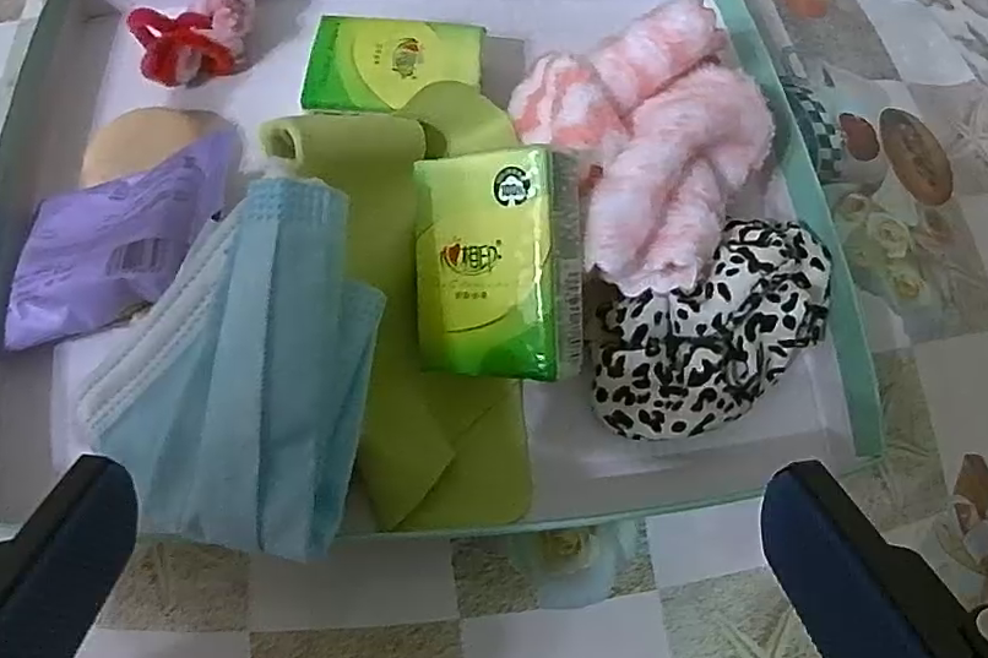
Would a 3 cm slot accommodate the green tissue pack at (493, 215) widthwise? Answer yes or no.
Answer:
No
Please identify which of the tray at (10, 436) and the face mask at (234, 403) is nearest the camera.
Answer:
The face mask
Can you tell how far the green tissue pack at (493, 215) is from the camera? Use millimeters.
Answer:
206 mm
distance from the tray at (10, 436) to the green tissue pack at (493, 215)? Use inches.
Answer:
7.0 in
